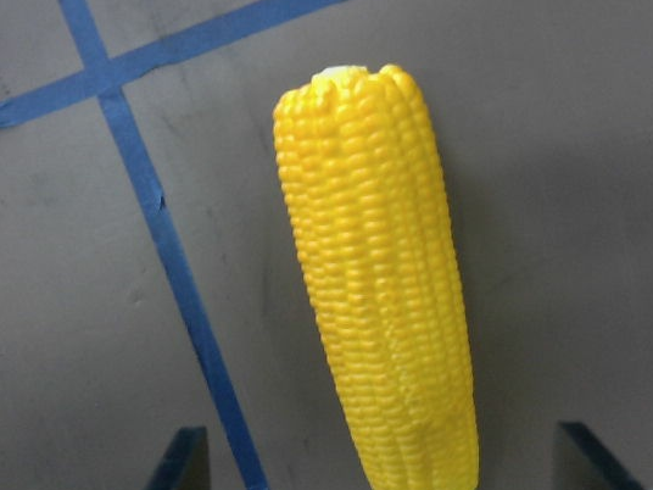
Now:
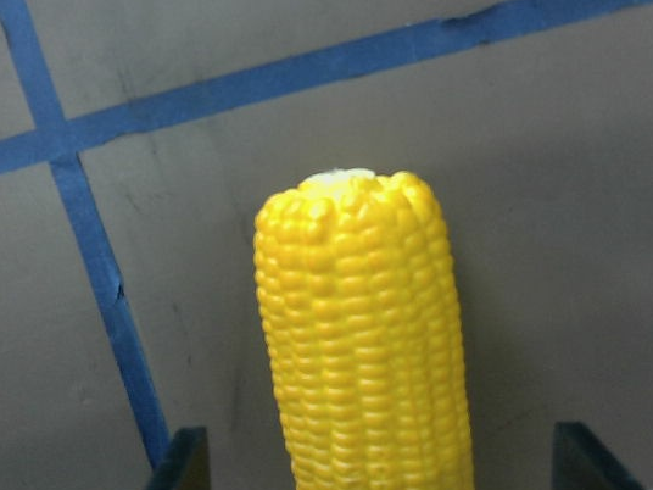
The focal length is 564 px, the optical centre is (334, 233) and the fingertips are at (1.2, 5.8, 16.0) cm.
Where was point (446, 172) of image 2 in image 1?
[426, 72]
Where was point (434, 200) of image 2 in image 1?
[416, 87]
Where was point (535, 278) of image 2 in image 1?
[508, 157]
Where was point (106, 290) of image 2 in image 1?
[150, 203]
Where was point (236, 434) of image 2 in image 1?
[267, 319]
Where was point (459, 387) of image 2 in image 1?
[447, 237]
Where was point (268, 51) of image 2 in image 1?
out of view
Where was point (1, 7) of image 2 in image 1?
out of view
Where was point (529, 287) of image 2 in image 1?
[503, 164]
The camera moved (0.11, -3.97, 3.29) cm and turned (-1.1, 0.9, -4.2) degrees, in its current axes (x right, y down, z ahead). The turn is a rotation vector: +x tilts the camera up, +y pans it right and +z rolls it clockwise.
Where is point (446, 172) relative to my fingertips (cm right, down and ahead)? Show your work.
Same point in image 1: (426, 72)
Lens distortion: small
Corrected for the turn = (426, 72) rotated by (1.1, -0.9, 4.2) degrees = (429, 68)
Shift in y = 68 - 172 = -104 px
Pixels from centre = 68 - 233 = -165 px
Depth = (focal length * move down - pixels from centre * move ahead) / shift = (564 * (-3.97) - (-165) * 3.29) / (-104) = (-2239.08 - (-542.85)) / (-104) = -1696.23 / (-104) = 16.3 cm
Right of the camera = (x - centre x) * depth / focal length = (446 - 334) * 16.3 / 564 = 3.2 cm
Down from the camera = (y - centre y) * depth / focal length = (172 - 233) * 16.3 / 564 = -1.8 cm
From the fingertips = (right, down, depth) - fingertips = (3.2, -1.8, 16.3) - (1.2, 5.8, 16.0) = (2.0, -7.6, 0.3) cm
Between the fingers? no
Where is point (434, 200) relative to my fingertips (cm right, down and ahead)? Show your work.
Same point in image 1: (416, 87)
Lens distortion: small
Corrected for the turn = (416, 87) rotated by (1.1, -0.9, 4.2) degrees = (418, 82)
Shift in y = 82 - 200 = -118 px
Pixels from centre = 82 - 233 = -151 px
Depth = (focal length * move down - pixels from centre * move ahead) / shift = (564 * (-3.97) - (-151) * 3.29) / (-118) = (-2239.08 - (-496.79)) / (-118) = -1742.29 / (-118) = 14.8 cm
Right of the camera = (x - centre x) * depth / focal length = (434 - 334) * 14.8 / 564 = 2.6 cm
Down from the camera = (y - centre y) * depth / focal length = (200 - 233) * 14.8 / 564 = -0.9 cm
From the fingertips = (right, down, depth) - fingertips = (2.6, -0.9, 14.8) - (1.2, 5.8, 16.0) = (1.4, -6.7, -1.2) cm
Between the fingers? no
